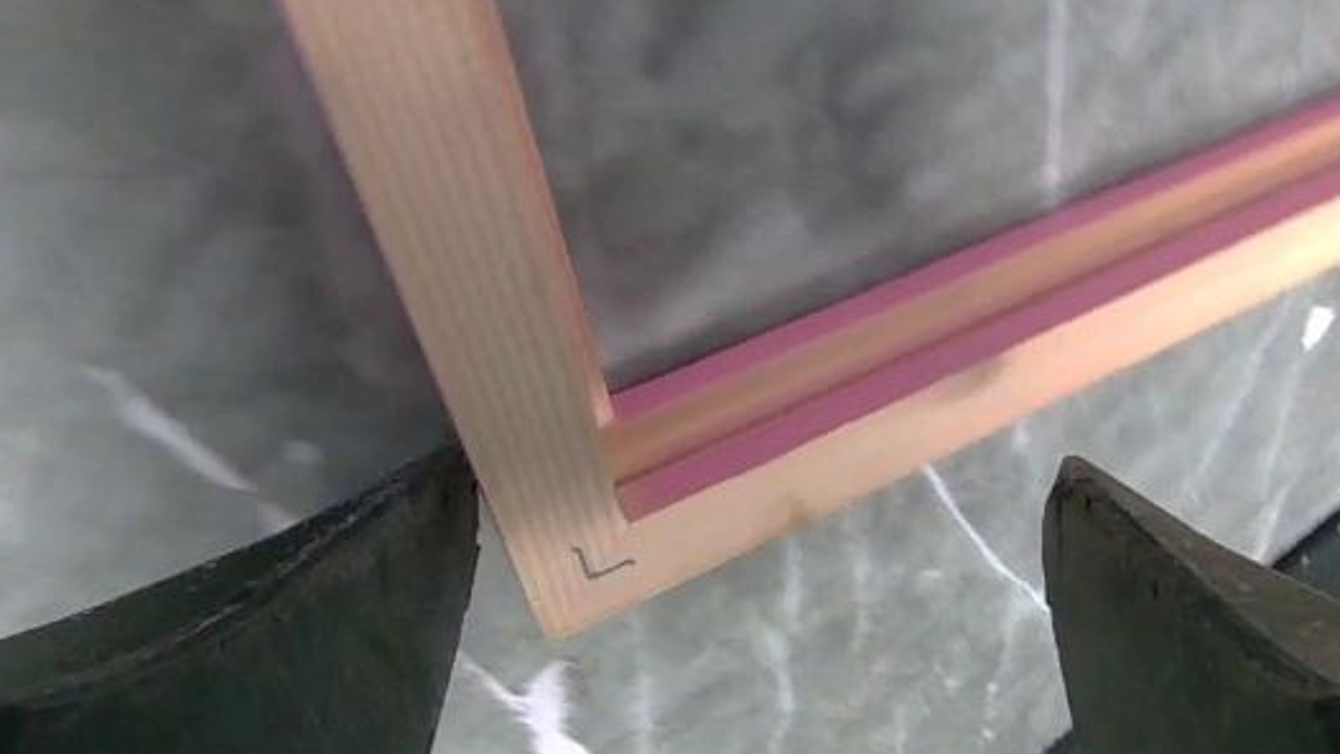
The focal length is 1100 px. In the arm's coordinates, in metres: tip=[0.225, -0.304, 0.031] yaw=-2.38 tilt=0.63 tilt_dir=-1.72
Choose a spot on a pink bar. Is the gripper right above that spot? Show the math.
Pink bar: pixel (992, 337)
Going straight down, the gripper lands at: (709, 415)
Error right in the image ~ 0.048 m
Error up in the image ~ 0.003 m
Image right, in the arm's axes = (cos(yaw), sin(yaw)) = (cos(-2.38), sin(-2.38)) = (-0.724, -0.690)
Image up, in the arm's axes = (-sin(yaw), cos(yaw)) = (0.690, -0.724)
Move = error right * image right + error up * image up = 0.048 * (-0.724, -0.690) + 0.003 * (0.690, -0.724) = (-0.033, -0.035) m
Goal = tip + move = (0.225, -0.304) + (-0.033, -0.035) = (0.192, -0.339) m
Length of the move = sqrt((-0.033)**2 + (-0.035)**2) = 0.048 m
Lined up (within 0.02 m)? 0.048 >= 0.02, so no
